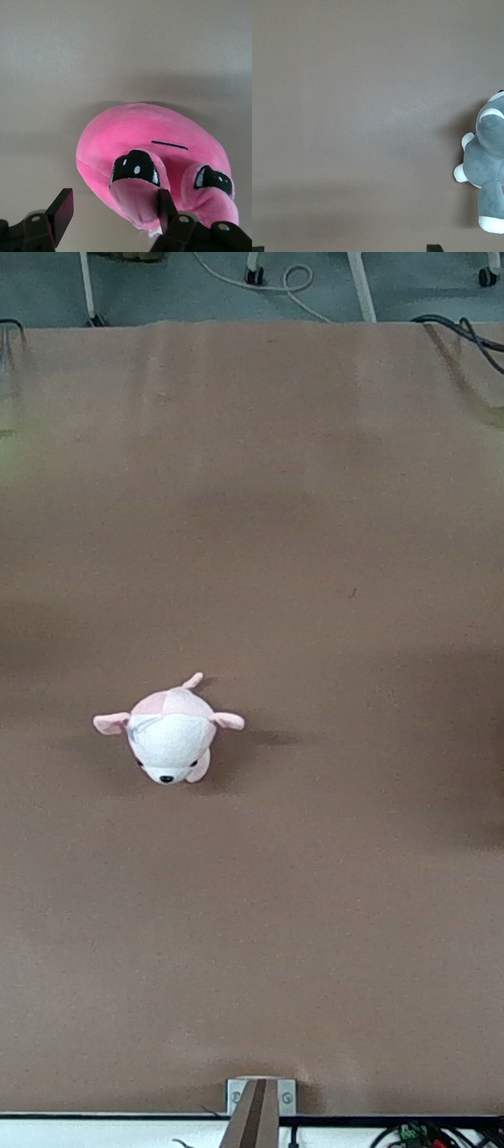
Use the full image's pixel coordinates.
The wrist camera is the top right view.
How far vertically does the dog at pixel (x=500, y=157) sit from the gripper's forward line, in the gripper's own frame in centimetres? Number only. Use signs: + is up.
0.6
left/right distance from the fingertips to the dog at pixel (x=500, y=157)
(Unit: centimetres) Number only. Use signs: + is right.
26.9
Along the direction of approach, how far does the dog at pixel (x=500, y=157) lie ahead of the tips in centimetres? Number only.
34.5
